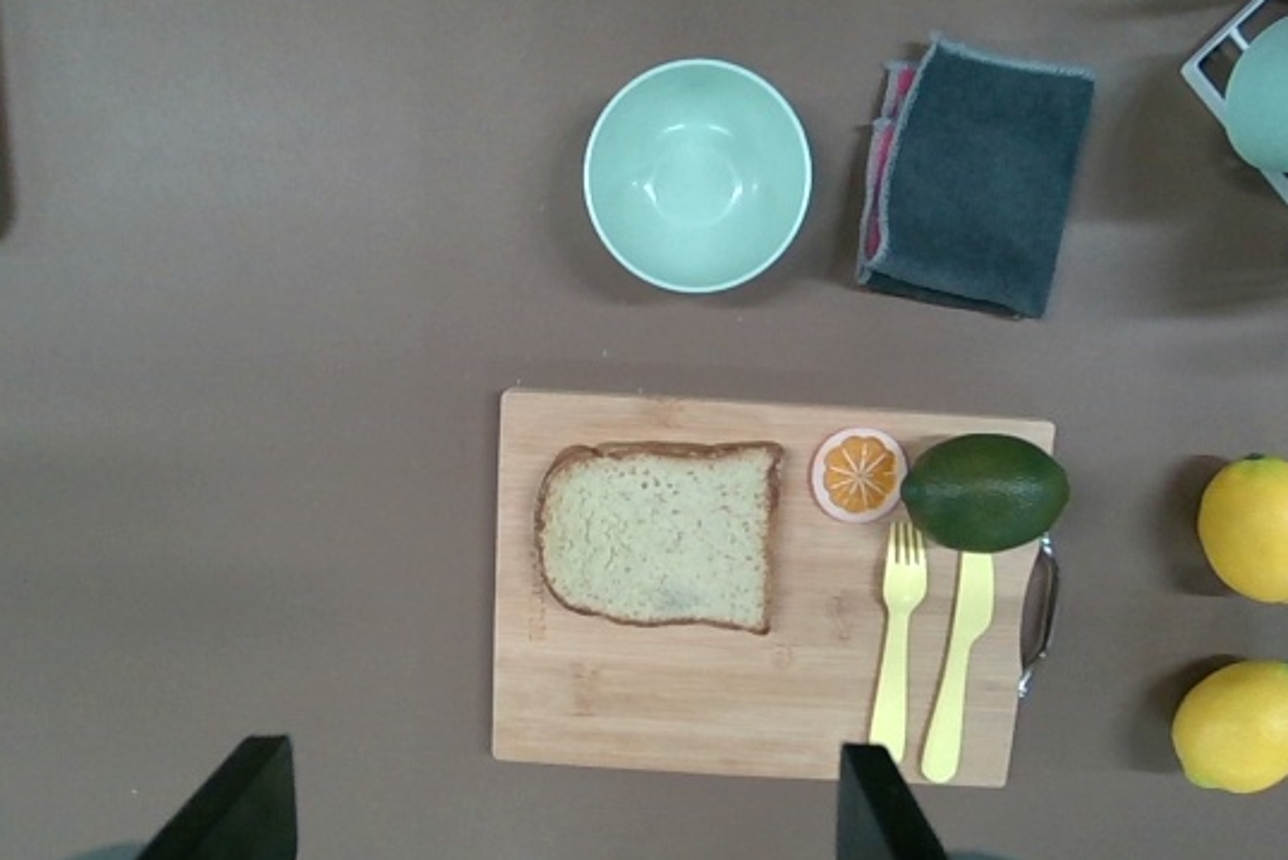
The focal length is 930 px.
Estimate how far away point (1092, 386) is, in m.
0.558
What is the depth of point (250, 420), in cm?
57.1
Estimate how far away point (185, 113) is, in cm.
54.1
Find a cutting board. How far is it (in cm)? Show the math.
Position in the image: (594, 693)
Edge pixels: (757, 776), (778, 405)
Apparent span = √((778 − 757)² + (776 − 405)²) = 372 px
Real span ≈ 23.9 cm
Distance from the camera = focal length × real span / apparent span = 930 × 23.9 / 372 = 59.8 cm
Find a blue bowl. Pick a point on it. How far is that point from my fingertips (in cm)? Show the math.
Where the fingertips would meet: pixel (574, 765), depth ≈ 16.4 cm
Blue bowl: pixel (695, 173), depth ≈ 52.6 cm
Forward = object depth − fingertip depth = 52.6 − 16.4 = 36.2 cm
Right of the fingertips ≈ 4.5 cm
Down from the fingertips ≈ -20.4 cm
Total distance = √(forward² + right² + down²) = √(36.2² + 4.5² + (-20.4)²) = 41.8 cm
